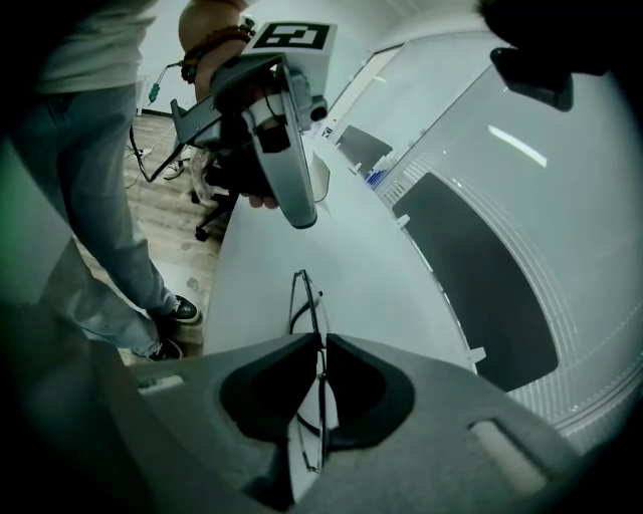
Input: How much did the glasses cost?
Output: The photo doesn't show what the glasses cost, so I can't tell.
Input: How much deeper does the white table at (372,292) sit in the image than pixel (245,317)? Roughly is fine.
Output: The gap is 5 inches.
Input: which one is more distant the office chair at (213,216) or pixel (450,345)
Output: The office chair at (213,216) is the farther one.
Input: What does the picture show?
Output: A fisheye view from a gripper holding a pair of glasses over a white table, with a person in jeans standing to the left and holding another handheld device with a black-and-white marker on it.
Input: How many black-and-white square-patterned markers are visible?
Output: Just one.
